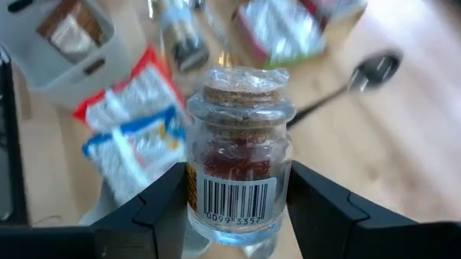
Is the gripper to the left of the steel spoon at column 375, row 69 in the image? Yes.
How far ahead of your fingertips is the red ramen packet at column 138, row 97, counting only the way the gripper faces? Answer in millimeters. Around 175 millimeters.
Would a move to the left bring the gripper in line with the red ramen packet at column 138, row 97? Yes.
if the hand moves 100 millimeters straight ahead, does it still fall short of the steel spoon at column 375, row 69 Yes.
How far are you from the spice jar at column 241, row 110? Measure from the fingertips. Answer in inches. Around 1.5 inches.
